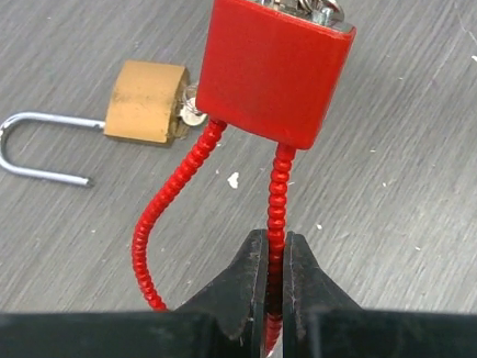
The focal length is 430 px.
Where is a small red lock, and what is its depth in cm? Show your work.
Pixel: (272, 63)
Edge pixels: (207, 42), (334, 90)
Size in pixels = √((334 - 207)² + (90 - 42)²) = 136 px
True size ≈ 3.5 cm
Distance from the camera = focal length × true size / size in pixels = 430 × 3.5 / 136 = 11.1 cm
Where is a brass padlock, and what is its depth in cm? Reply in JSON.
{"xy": [152, 99], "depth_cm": 28.2}
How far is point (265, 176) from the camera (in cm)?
28.1
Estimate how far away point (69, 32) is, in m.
0.32
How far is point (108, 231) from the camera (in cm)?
27.9
